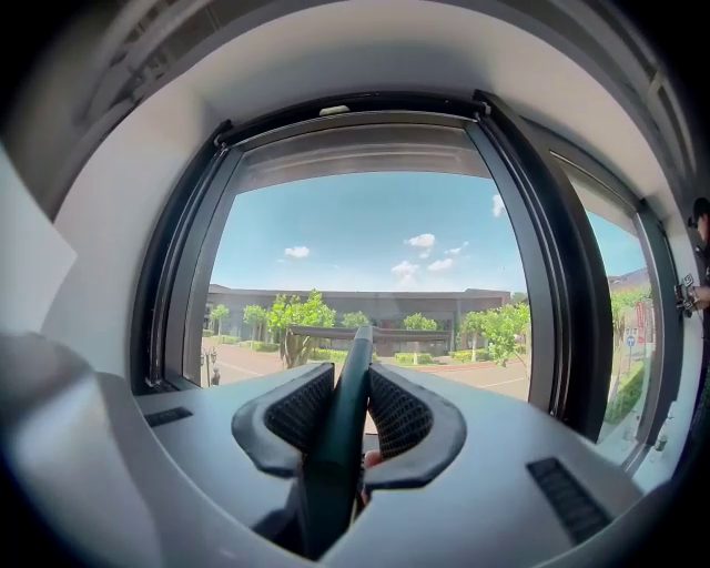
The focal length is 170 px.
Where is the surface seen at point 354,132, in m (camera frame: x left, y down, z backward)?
(-0.013, -0.446, -0.405)

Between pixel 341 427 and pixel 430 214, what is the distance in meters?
0.351

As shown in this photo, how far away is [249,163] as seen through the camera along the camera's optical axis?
45.0cm

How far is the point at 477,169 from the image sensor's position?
1.018 feet

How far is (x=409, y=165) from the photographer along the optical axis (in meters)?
0.338

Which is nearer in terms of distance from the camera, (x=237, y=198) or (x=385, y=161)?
(x=385, y=161)

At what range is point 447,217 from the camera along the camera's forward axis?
29.3 cm

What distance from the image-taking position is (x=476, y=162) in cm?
31.5

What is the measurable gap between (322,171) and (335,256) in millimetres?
238

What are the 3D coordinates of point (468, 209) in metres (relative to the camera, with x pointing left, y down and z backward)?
(-0.246, -0.150, -0.291)

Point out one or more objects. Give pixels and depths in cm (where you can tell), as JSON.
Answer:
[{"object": "blade", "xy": [369, 332]}, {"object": "handle", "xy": [346, 411], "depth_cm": 7.9}]

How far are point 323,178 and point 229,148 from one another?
1.257ft

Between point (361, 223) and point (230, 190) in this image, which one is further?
point (230, 190)

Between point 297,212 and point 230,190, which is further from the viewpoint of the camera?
point 230,190

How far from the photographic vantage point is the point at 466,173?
1.022 feet

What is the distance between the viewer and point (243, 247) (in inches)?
14.41

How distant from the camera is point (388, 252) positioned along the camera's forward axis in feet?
0.979

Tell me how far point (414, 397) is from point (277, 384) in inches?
2.43
